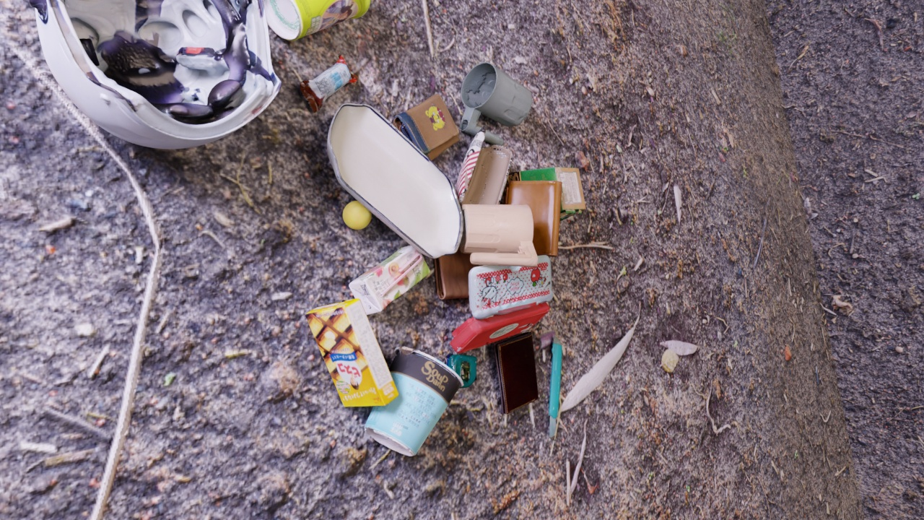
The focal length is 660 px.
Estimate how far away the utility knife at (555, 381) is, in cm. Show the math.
Edges: (557, 339), (552, 437)
Real span parallel to the image plane: about 18.0 cm
Span in the image = sqrt((557 - 552)^2 + (437 - 339)^2) = 98 px
Depth = focal length * real span / span in the image = 660 * 18.0 / 98 = 121.2 cm
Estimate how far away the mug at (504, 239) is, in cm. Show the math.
Edges: (460, 249), (535, 249)
Real span parallel to the image plane: about 11.6 cm
Span in the image = 535 - 460 = 75 px
Depth = focal length * real span / span in the image = 660 * 11.6 / 75 = 102.1 cm
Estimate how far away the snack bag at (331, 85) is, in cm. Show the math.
Edges: (305, 99), (348, 68)
Real span parallel to the image plane: about 7.5 cm
Span in the image = sqrt((348 - 305)^2 + (99 - 68)^2) = 53 px
Depth = focal length * real span / span in the image = 660 * 7.5 / 53 = 93.4 cm
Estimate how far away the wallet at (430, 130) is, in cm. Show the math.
Edges: (414, 106), (440, 154)
Real span parallel to the image plane: about 8.8 cm
Span in the image = sqrt((440 - 414)^2 + (154 - 106)^2) = 55 px
Depth = focal length * real span / span in the image = 660 * 8.8 / 55 = 105.6 cm
